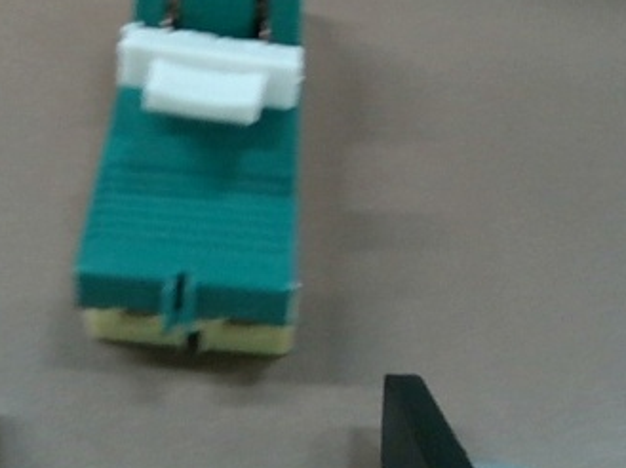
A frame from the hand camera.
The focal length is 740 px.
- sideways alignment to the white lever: right: 0.4 in
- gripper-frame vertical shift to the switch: up: 2.1 in
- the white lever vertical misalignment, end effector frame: up: 3.0 in
